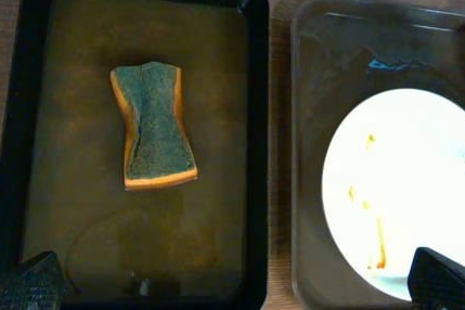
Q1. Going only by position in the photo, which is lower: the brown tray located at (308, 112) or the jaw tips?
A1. The jaw tips

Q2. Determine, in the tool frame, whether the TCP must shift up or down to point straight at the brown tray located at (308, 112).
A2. Down

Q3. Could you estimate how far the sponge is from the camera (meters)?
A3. 0.268 m

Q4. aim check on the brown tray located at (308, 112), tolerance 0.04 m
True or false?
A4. False

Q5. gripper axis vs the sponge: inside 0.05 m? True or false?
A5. False

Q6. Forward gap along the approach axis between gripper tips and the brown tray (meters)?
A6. 0.235 m

